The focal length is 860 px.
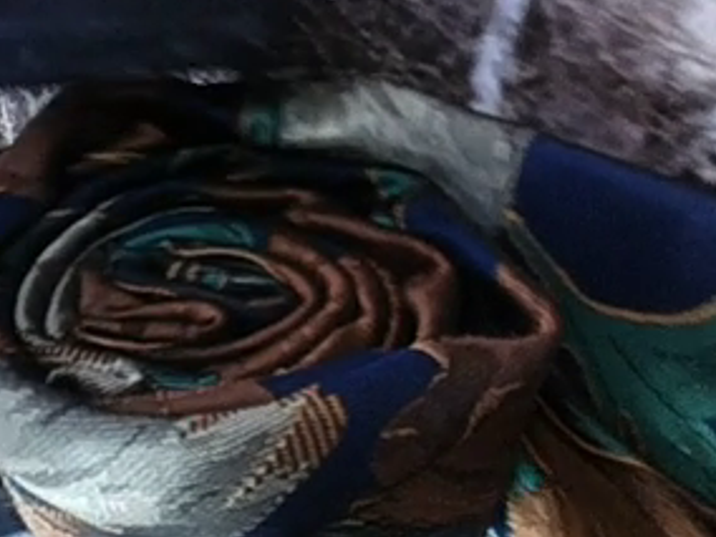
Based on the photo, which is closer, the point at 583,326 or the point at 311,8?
the point at 583,326

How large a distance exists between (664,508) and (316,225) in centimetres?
5.2

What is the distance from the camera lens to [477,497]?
0.305ft

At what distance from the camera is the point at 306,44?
118 mm

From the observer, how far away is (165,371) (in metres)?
0.086

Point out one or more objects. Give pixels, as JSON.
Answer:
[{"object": "rolled tie", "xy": [220, 336]}]

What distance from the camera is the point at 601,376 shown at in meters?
0.092

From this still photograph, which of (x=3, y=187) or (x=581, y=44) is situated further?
(x=3, y=187)

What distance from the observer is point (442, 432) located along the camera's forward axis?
8.4 centimetres

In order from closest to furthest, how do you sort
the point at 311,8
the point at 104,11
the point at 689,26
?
1. the point at 689,26
2. the point at 104,11
3. the point at 311,8

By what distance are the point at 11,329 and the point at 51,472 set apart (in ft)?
0.059

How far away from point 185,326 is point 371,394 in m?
0.024

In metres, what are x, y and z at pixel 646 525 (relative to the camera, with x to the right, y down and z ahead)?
(0.033, 0.030, 0.093)

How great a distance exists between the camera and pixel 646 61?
0.080 metres

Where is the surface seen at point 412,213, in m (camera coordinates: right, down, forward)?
(0.006, -0.006, 0.101)

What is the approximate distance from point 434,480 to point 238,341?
0.025 metres

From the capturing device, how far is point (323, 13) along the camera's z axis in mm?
113

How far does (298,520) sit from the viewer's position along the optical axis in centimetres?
8.1
